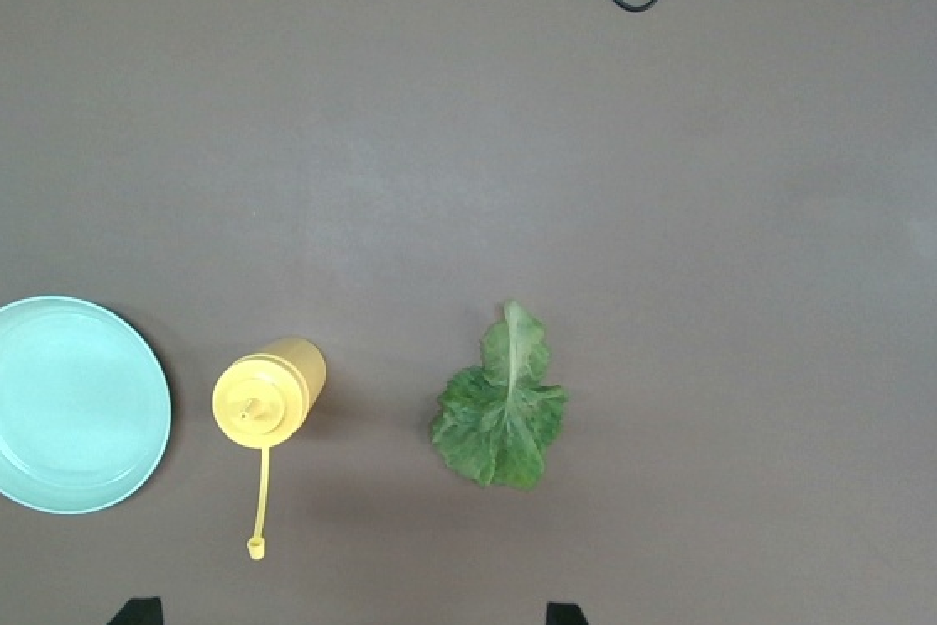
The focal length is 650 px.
> Cutting the photo along a vertical line between the lettuce leaf and the yellow squeeze bottle located at (267, 392), which half, left or right, would the lettuce leaf end up in?
Right.
> If motion from the lettuce leaf's position to the yellow squeeze bottle located at (267, 392)'s position continued one more equal step, would it end up to the left or right of the yellow squeeze bottle located at (267, 392)?
Left.
